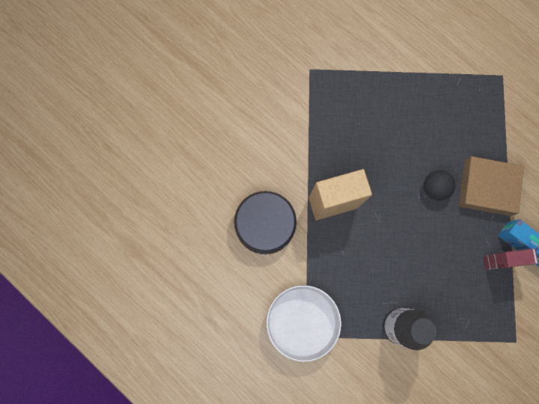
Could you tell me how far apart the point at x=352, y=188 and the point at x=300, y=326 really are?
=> 20.9 centimeters
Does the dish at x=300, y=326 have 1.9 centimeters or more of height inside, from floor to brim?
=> Yes
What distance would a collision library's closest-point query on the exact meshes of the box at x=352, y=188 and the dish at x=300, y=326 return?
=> 9.3 centimeters
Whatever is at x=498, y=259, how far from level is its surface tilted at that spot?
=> 90°
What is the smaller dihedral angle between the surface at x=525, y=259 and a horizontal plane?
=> 0°
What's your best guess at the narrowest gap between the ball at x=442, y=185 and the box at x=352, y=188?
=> 9.5 centimeters
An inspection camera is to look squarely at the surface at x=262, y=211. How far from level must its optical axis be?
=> 90°
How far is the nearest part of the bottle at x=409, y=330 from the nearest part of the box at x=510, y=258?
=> 12.0 centimeters
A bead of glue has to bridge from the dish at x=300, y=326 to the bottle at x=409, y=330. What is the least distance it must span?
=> 6.2 centimeters
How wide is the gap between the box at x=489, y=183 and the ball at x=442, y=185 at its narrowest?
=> 1.6 centimeters
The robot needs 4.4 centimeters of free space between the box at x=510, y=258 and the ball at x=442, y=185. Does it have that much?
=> Yes
